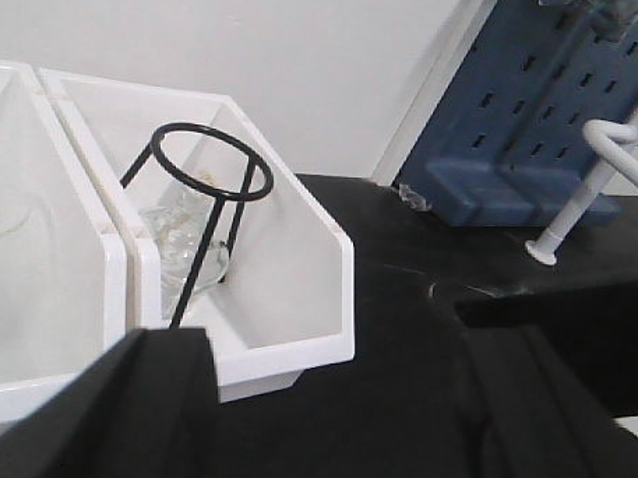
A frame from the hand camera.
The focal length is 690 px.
Relative to the camera, pixel (x=242, y=174) sits at a depth of 20.2 in.
In terms of distance to the camera, between the blue pegboard at (x=602, y=77) and pixel (x=363, y=2) the larger belongs to the blue pegboard at (x=602, y=77).
The distance between the lens and pixel (x=21, y=229) is 15.2 in.
The nearer to the camera, of pixel (x=210, y=403) and pixel (x=394, y=308), is pixel (x=210, y=403).
Of pixel (x=291, y=387) and pixel (x=84, y=222), the more remote from the camera is pixel (x=291, y=387).
Going straight from pixel (x=291, y=387) to the blue pegboard at (x=602, y=77) covers 25.7 in.
